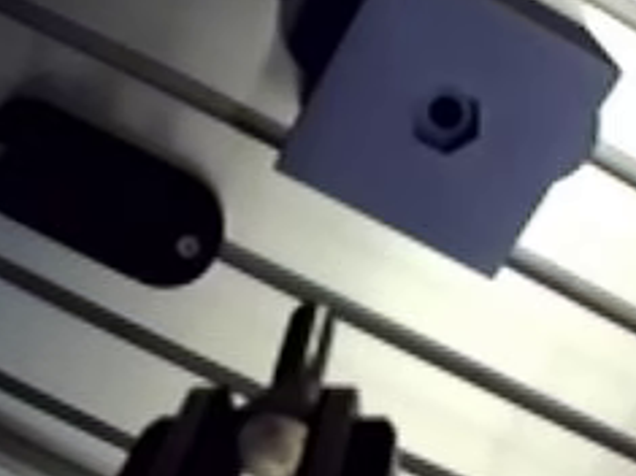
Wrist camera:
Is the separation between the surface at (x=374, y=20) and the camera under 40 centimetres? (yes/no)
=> yes
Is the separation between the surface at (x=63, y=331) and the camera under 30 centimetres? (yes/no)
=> no
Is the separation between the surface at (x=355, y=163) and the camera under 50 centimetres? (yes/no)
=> yes
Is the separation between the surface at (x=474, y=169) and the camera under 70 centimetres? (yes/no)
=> yes
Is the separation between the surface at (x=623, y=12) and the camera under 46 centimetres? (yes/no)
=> yes
